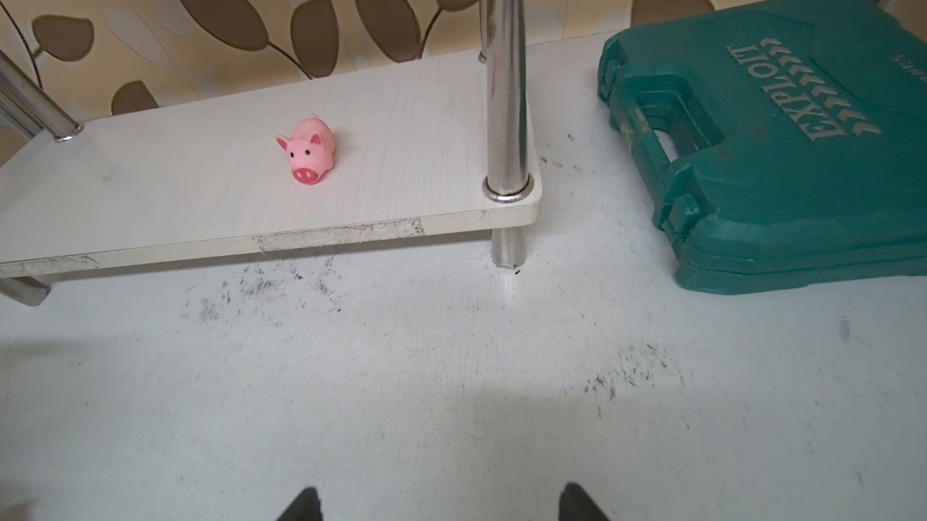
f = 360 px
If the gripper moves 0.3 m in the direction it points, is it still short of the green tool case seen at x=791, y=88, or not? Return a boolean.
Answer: false
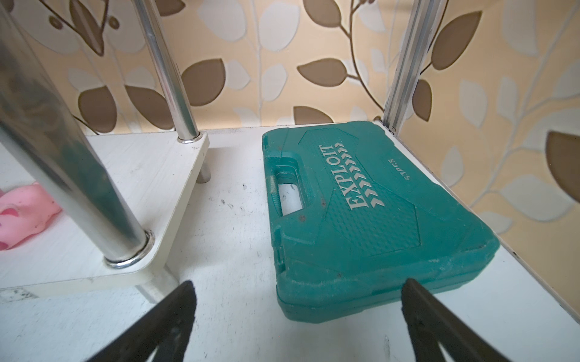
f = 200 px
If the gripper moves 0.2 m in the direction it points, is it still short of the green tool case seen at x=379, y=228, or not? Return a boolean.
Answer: false
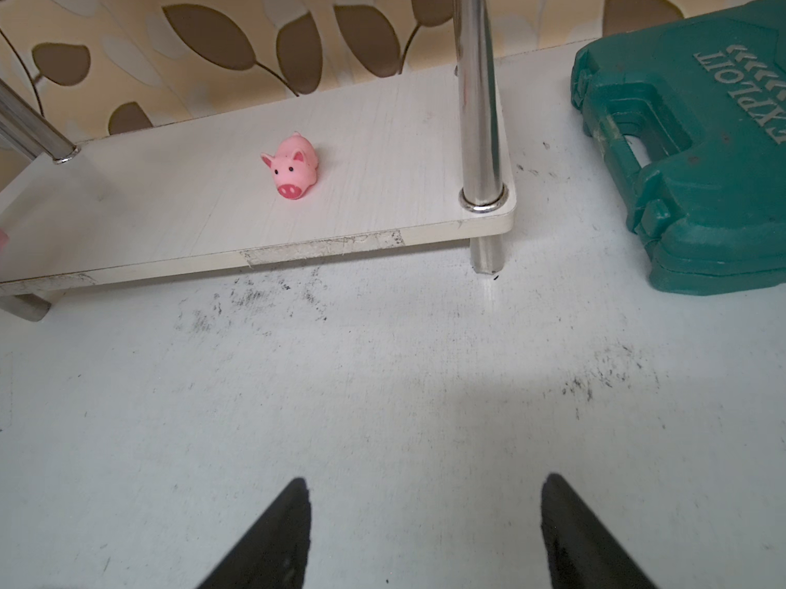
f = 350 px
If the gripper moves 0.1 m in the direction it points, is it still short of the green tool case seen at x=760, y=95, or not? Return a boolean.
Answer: true
